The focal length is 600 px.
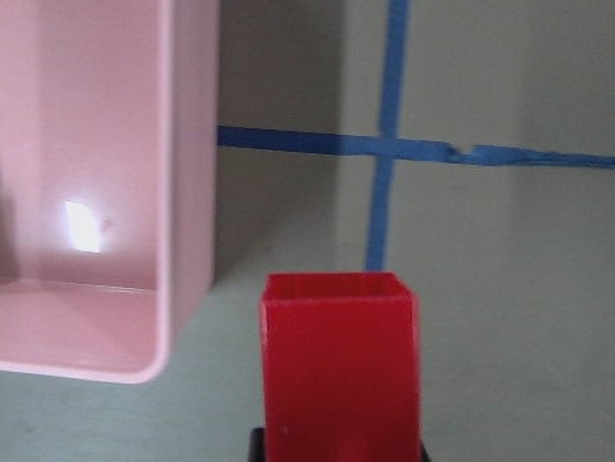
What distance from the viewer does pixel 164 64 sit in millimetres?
204

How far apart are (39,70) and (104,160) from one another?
56 millimetres

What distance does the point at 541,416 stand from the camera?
1.012 feet

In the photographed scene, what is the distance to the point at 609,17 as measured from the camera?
0.284 meters

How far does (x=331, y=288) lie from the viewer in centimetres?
12.7

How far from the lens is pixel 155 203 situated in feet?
1.027

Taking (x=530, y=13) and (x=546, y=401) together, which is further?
(x=546, y=401)

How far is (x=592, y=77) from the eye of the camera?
0.945 feet

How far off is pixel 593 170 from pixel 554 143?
0.90 inches

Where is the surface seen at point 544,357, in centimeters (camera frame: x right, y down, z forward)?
(11.9, 6.4, 30.5)

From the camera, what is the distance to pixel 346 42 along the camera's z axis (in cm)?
29.6

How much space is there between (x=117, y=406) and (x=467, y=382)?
18.9 centimetres

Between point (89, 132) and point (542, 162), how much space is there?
227 mm

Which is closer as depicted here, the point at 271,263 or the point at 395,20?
the point at 395,20

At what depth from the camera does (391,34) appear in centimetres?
29.4

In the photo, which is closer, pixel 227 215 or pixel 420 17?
pixel 420 17

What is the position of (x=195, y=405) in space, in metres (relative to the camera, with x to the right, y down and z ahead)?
(-0.061, 0.095, 0.326)

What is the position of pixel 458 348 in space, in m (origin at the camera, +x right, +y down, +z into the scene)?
(0.077, 0.060, 0.308)

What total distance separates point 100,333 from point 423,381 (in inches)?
6.39

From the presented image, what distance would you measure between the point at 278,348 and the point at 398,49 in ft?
0.700

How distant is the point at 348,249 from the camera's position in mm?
308
